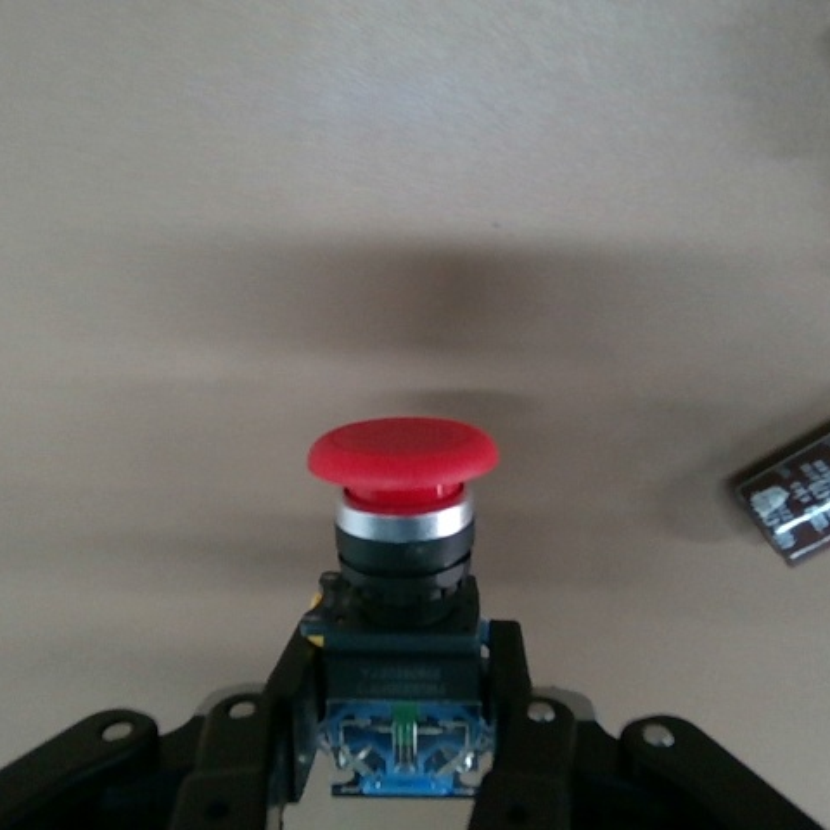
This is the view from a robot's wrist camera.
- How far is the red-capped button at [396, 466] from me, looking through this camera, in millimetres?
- About 130 mm.
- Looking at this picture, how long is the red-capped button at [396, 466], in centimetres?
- About 3.8 cm.
